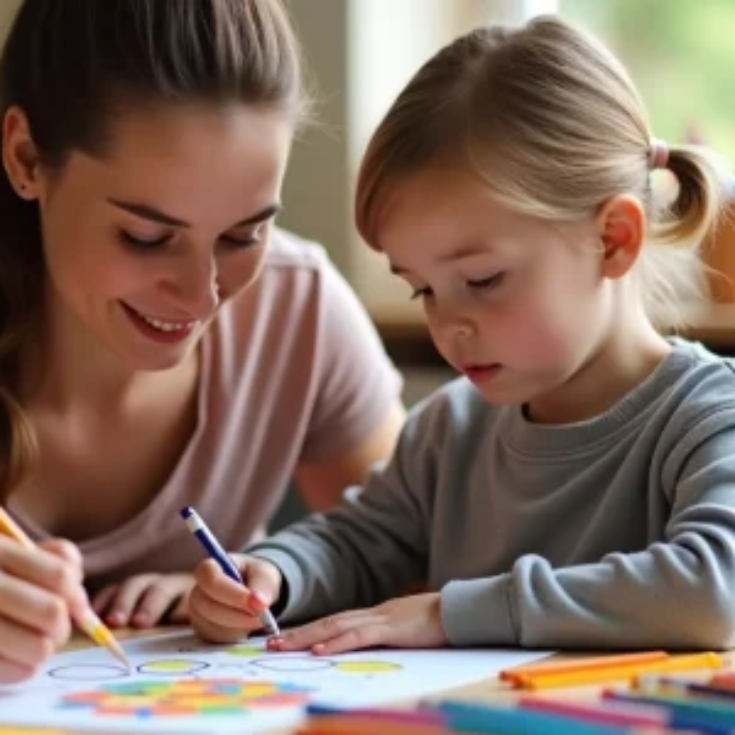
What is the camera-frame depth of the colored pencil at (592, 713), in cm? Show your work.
Opposite edges: (520, 698), (667, 723)
Actual size across the view ~ 7.8 cm
Apparent size = sqrt((667 - 520)**2 + (723 - 698)**2) = 149 px
Focal length ~ 2030 px
Depth = focal length * actual size / apparent size = 2030 * 7.8 / 149 = 106.3 cm
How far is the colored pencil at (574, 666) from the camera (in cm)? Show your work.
Opposite edges: (500, 676), (667, 652)
Actual size across the view ~ 9.9 cm
Apparent size = sqrt((667 - 500)**2 + (676 - 652)**2) = 169 px
Depth = focal length * actual size / apparent size = 2030 * 9.9 / 169 = 118.9 cm
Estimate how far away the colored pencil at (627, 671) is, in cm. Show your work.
Opposite edges: (507, 683), (724, 659)
Actual size across the view ~ 12.8 cm
Apparent size = sqrt((724 - 507)**2 + (683 - 659)**2) = 218 px
Depth = focal length * actual size / apparent size = 2030 * 12.8 / 218 = 119.2 cm
